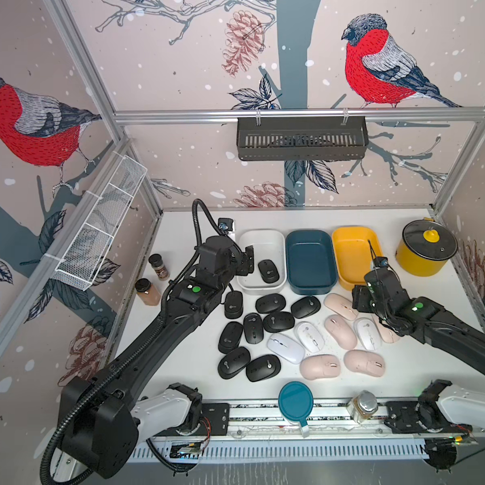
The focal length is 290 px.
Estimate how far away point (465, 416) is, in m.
0.581
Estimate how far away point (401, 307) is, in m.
0.637
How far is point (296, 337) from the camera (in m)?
0.874
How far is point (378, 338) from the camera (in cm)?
86.2
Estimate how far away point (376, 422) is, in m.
0.754
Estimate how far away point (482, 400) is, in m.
0.558
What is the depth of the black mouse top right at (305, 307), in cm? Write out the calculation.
Endpoints: (290, 312), (320, 302)
Actual size: about 10.1 cm
Size in pixels = sqrt((320 - 290)^2 + (312 - 302)^2) = 32 px
Distance = focal length * actual size / size in pixels = 290 * 10.1 / 32 = 91.5 cm
